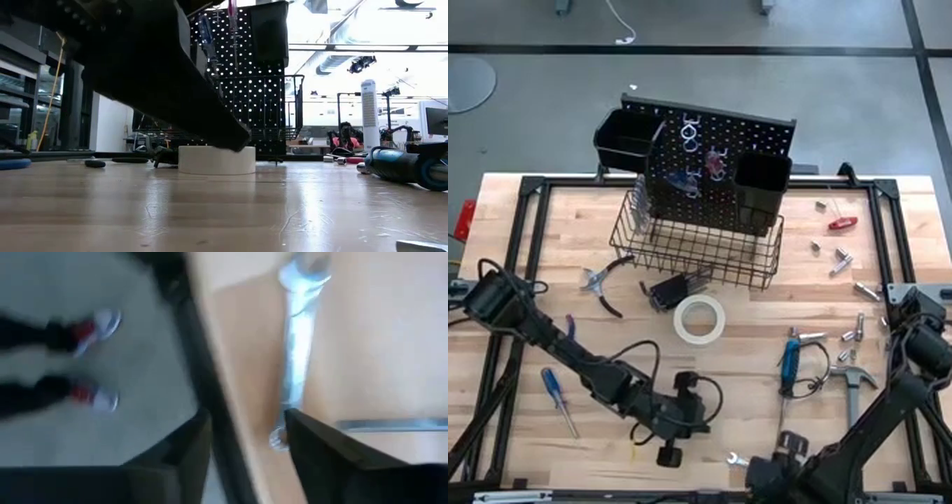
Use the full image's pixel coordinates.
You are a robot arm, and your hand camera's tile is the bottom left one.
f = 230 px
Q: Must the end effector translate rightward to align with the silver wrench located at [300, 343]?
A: yes
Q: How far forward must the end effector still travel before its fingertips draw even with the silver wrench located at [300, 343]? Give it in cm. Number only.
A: 3.2
